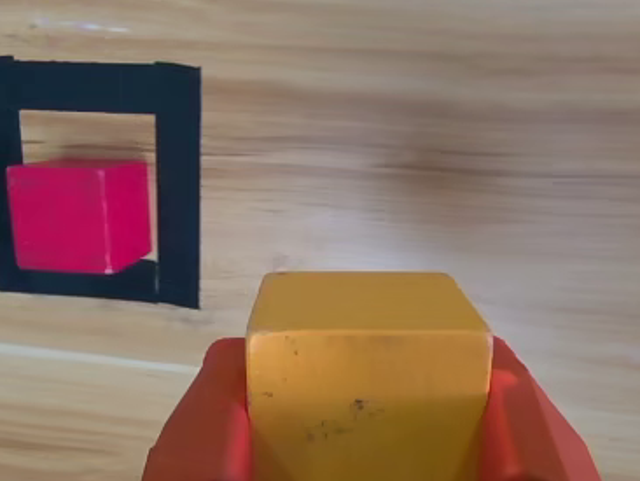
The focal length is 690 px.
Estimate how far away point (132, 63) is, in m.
0.280
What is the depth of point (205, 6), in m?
0.268
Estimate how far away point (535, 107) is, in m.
0.260
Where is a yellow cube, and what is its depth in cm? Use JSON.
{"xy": [369, 368], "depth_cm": 11.5}
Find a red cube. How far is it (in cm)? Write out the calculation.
Position in the image: (81, 214)
Opposite edges: (11, 218), (151, 218)
Size in the image = 151 − 11 = 140 px
Real size ≈ 5.5 cm
Distance = focal length × real size / size in the image = 690 × 5.5 / 140 = 27.1 cm
